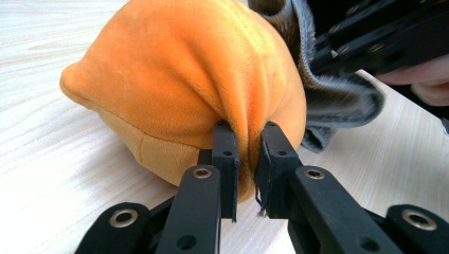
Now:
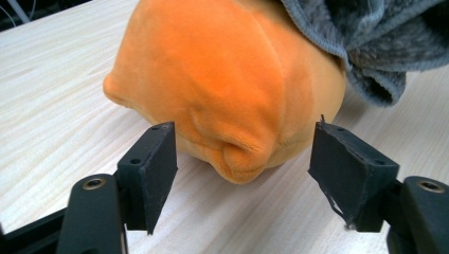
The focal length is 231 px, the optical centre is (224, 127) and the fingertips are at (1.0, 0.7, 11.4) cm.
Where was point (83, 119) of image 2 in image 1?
[11, 99]
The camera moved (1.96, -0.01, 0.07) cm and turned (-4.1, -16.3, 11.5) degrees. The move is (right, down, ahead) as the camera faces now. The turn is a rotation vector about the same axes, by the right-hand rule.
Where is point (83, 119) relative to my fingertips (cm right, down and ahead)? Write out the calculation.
Match in image 1: (11, 99)
Lens distortion: small
With the camera's turn undone = (11, 99) rotated by (4.1, 16.3, -11.5) degrees = (106, 118)
Disparity in x = 106 - 83 = 23 px
Pixels from centre = 106 - 224 = -118 px
Depth = (focal length × move right - pixels from centre × move ahead) / disparity = (231 × 1.96 - (-118) × 0.07) / 23 = (452.76 - (-8.26)) / 23 = 461.02 / 23 = 20.0 cm
Right of the camera ≈ -12.4 cm
Down from the camera ≈ -0.7 cm
Offset = (right, down, depth) - fingertips = (-12.4, -0.7, 20.0) - (1.0, 0.7, 11.4) = (-13.4, -1.4, 8.6) cm
Between the fingers? no
